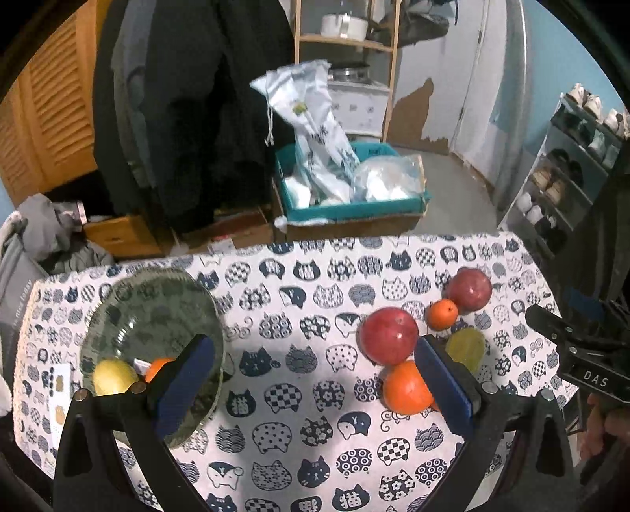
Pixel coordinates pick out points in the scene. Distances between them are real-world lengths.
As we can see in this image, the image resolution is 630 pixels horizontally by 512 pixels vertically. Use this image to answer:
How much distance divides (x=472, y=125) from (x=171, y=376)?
201.0cm

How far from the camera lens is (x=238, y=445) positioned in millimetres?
200

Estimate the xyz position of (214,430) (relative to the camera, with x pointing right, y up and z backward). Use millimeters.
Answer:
(-113, -188, -212)

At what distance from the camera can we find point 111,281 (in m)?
0.31

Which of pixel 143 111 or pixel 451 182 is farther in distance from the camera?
pixel 451 182

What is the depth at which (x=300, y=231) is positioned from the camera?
0.51 metres

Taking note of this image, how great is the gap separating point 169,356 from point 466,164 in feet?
6.59

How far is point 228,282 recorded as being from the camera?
0.33m

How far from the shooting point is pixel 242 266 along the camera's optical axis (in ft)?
1.08

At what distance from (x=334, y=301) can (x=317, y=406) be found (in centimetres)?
14.3

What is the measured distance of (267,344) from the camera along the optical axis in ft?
0.87

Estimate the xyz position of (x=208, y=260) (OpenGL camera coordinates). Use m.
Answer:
(-0.158, 0.008, -0.343)

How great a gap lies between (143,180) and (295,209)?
1.282ft

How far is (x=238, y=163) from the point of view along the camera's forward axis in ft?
1.76

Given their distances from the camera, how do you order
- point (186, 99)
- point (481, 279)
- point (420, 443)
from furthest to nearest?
point (186, 99) > point (481, 279) > point (420, 443)

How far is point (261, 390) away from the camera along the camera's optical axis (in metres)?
0.23

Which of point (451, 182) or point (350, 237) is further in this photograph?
point (451, 182)
